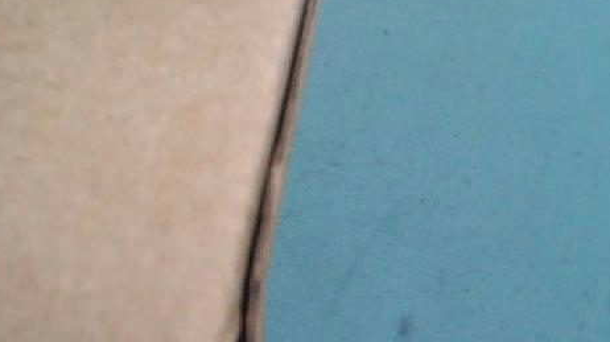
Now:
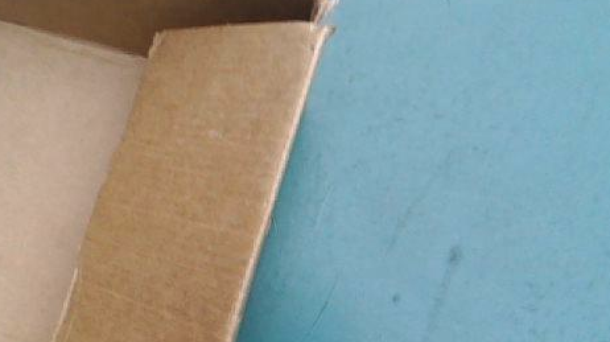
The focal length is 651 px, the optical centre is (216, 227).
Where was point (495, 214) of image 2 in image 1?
[450, 277]
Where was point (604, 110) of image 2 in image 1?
[562, 161]
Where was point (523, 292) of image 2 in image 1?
out of view
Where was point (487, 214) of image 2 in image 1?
[441, 277]
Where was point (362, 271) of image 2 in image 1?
out of view
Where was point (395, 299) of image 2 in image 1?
out of view
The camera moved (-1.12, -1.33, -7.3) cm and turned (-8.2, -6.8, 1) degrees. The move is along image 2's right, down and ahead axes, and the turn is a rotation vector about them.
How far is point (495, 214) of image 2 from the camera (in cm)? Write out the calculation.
Same point in image 1: (450, 277)
Lens distortion: small
Corrected for the turn = (450, 277) rotated by (8.2, 6.8, -1) degrees = (542, 179)
Shift in x = 542 − 495 = 47 px
Pixels from centre = 542 − 216 = 326 px
Depth = (focal length × move right − pixels from centre × move ahead) ÷ shift = (651 × (-1.12) − 326 × (-7.3)) ÷ 47 = (-729.12 − (-2379.8)) ÷ 47 = 1650.68 ÷ 47 = 35.1 cm
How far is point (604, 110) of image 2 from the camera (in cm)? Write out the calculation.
Same point in image 1: (562, 161)
Lens distortion: small
Corrected for the turn = (562, 161) rotated by (8.2, 6.8, -1) degrees = (678, 48)
Shift in x = 678 − 604 = 74 px
Pixels from centre = 678 − 216 = 462 px
Depth = (focal length × move right − pixels from centre × move ahead) ÷ shift = (651 × (-1.12) − 462 × (-7.3)) ÷ 74 = (-729.12 − (-3372.6)) ÷ 74 = 2643.48 ÷ 74 = 35.7 cm
